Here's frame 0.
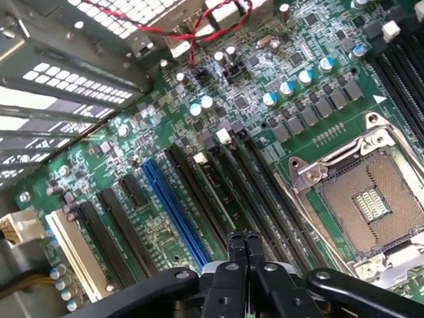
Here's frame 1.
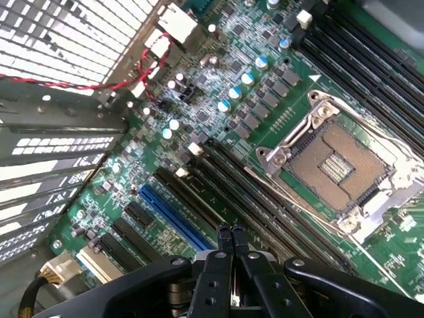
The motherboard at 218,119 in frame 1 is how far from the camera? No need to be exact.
20cm.
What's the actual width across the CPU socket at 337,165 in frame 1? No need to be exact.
6cm.
